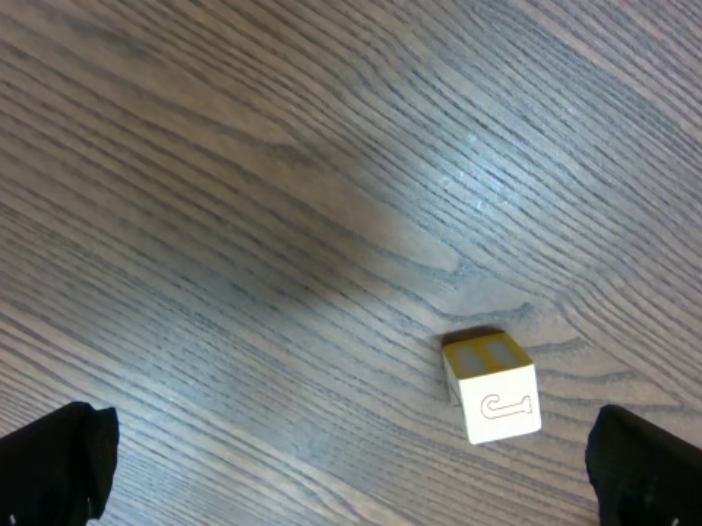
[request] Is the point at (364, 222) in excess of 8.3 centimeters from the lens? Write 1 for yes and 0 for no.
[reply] 1
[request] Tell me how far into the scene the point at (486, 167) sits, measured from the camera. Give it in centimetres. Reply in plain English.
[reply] Roughly 19.0 centimeters from the viewpoint.
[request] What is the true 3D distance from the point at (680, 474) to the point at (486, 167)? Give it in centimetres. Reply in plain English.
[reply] 13.9 centimeters or so.
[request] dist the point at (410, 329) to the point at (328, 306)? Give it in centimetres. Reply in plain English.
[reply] ~3.7 centimeters
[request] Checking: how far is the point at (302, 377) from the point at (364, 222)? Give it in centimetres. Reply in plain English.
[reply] The distance is about 7.5 centimeters.
